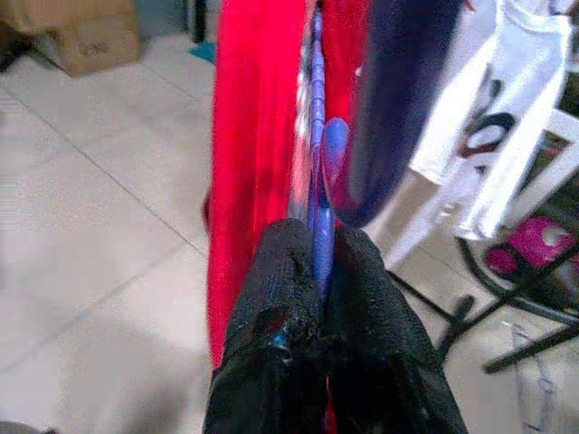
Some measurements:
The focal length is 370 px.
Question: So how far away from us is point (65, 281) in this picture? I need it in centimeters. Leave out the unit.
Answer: 88.5

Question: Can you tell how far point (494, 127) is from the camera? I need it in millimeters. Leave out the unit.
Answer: 571

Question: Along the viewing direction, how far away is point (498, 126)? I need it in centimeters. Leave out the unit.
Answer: 56.7

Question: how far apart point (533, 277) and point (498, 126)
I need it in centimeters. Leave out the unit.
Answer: 34.1

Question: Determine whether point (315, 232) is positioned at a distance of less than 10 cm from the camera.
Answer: yes

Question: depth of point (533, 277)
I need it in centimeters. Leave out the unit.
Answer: 71.8

